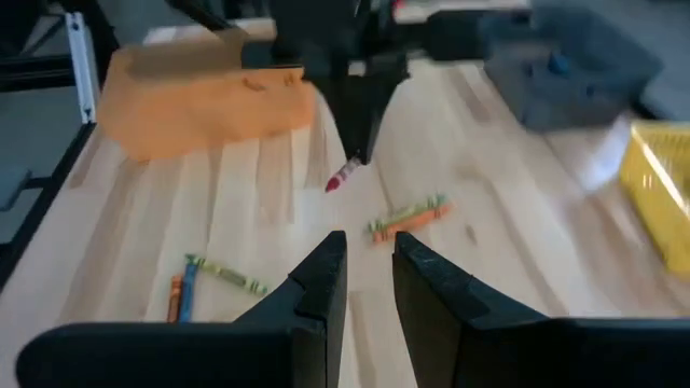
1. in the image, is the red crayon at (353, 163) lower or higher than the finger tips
Higher
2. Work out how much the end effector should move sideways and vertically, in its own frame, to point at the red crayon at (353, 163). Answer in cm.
Left by 0.3 cm, down by 2.2 cm
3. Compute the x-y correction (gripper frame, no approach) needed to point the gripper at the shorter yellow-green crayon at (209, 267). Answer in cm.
Left by 13.4 cm, down by 12.5 cm
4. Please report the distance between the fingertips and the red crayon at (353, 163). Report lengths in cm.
17.8 cm
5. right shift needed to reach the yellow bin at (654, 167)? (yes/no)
Yes
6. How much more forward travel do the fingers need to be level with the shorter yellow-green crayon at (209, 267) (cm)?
18.4 cm
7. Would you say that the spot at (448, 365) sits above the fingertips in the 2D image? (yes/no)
No
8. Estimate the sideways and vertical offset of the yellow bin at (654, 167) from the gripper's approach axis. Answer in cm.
Right by 27.6 cm, down by 3.6 cm
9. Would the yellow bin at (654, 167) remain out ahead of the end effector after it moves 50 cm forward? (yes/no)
No
